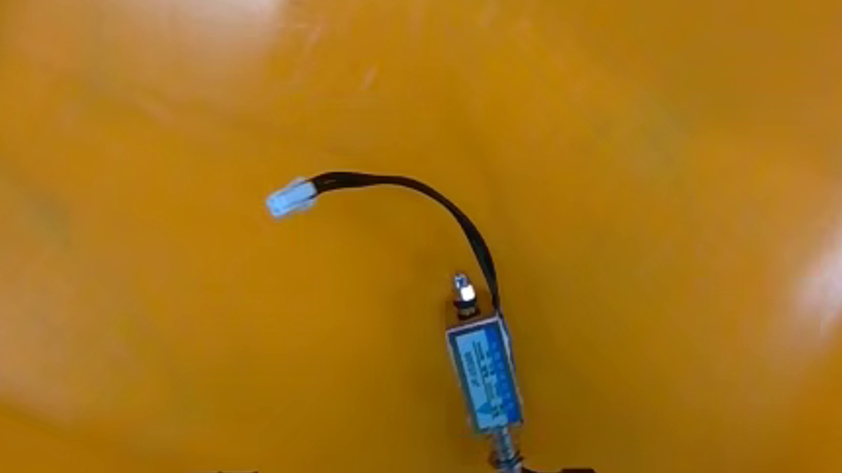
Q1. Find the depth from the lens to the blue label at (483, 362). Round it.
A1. ~7 inches

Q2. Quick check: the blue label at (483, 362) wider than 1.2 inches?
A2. Nope

